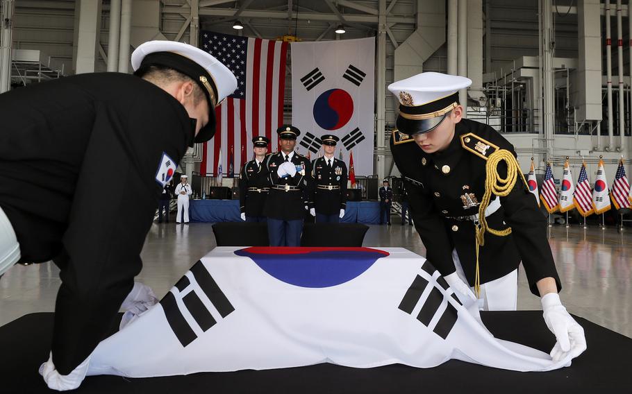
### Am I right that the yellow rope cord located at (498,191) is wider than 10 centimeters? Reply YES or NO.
YES.

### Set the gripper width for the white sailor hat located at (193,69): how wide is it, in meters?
About 0.229 meters across.

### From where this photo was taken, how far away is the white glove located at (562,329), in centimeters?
188.5 centimeters from the camera.

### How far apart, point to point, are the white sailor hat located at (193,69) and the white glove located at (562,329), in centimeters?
I'd say 130.1 centimeters.

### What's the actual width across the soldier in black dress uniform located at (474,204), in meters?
About 0.417 meters.

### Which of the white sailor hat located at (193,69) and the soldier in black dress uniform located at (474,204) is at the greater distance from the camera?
The soldier in black dress uniform.

